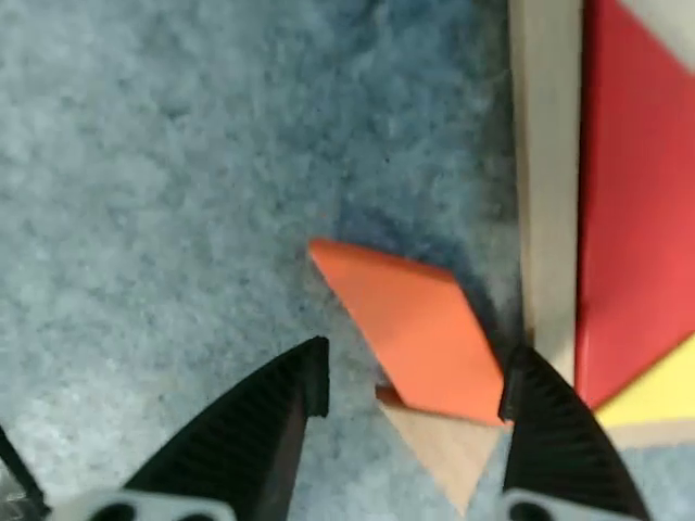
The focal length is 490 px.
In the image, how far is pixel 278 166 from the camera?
0.11 metres

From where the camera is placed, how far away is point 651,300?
0.361ft

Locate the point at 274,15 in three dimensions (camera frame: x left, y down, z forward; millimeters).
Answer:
(16, -47, 93)

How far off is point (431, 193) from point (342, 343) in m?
0.05

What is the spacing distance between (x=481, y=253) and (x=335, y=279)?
3.5 cm

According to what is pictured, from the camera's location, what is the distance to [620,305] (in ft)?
0.36

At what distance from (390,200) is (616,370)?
6.8 cm

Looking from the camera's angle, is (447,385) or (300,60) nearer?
(300,60)

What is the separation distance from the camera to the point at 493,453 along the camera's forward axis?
142 millimetres

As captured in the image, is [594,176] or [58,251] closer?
[594,176]

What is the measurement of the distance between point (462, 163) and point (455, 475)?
8.5cm

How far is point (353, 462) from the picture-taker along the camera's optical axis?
14.6 cm

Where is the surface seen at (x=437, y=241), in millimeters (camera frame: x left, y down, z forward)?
(-18, -5, 114)

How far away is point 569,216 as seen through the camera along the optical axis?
4.02 inches

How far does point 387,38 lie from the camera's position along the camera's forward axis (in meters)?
0.10

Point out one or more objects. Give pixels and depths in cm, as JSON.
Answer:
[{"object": "plain wooden triangle", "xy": [452, 449], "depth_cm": 13.1}, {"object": "orange parallelogram", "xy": [419, 327], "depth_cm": 11.4}]

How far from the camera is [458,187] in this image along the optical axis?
0.11m
